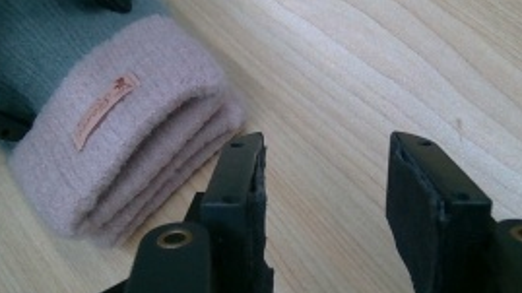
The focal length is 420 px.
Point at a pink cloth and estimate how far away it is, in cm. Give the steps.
Position in the image: (94, 189)
Opposite edges: (39, 211), (205, 51)
Span in the image = sqrt((205 - 39)^2 + (211 - 51)^2) = 231 px
Real span: about 8.0 cm
Distance = focal length * real span / span in the image = 420 * 8.0 / 231 = 14.5 cm
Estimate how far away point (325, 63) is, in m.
0.186
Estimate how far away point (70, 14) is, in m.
0.184
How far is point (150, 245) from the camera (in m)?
0.066
